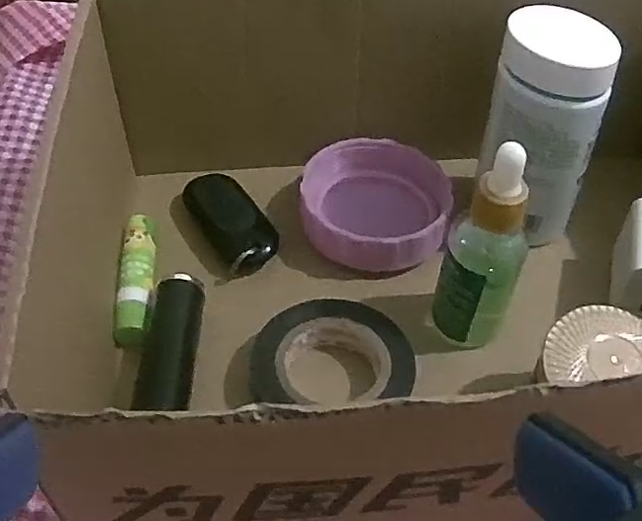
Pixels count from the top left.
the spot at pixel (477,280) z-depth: 29.2 cm
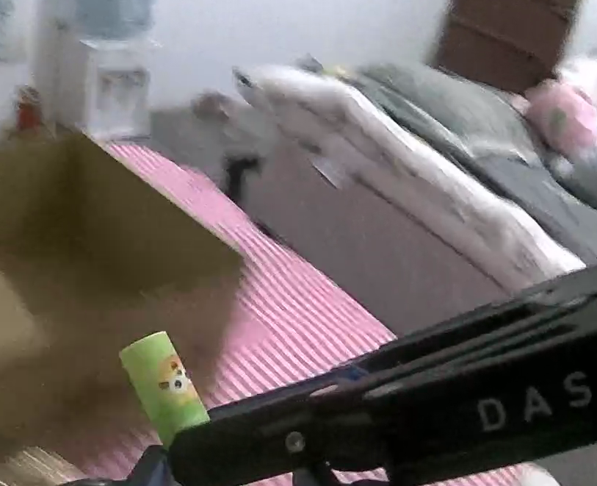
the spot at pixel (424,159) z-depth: 73.6 cm
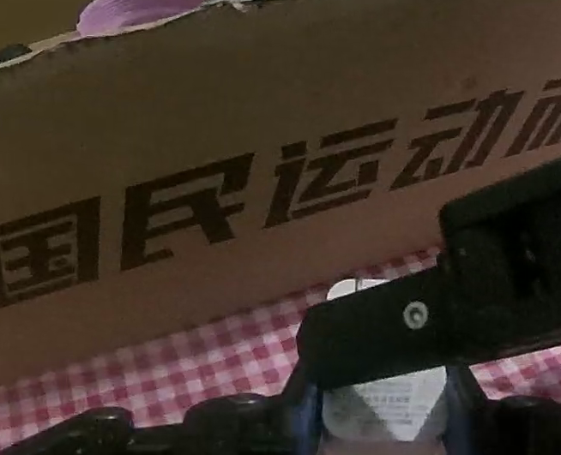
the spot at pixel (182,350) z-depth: 20.7 cm
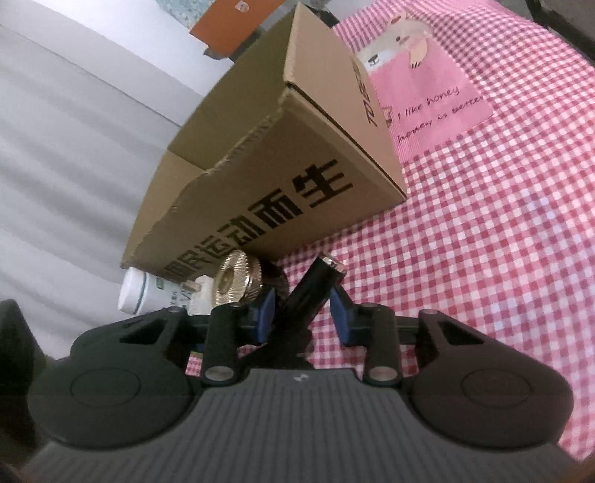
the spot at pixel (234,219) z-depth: 19.9 cm
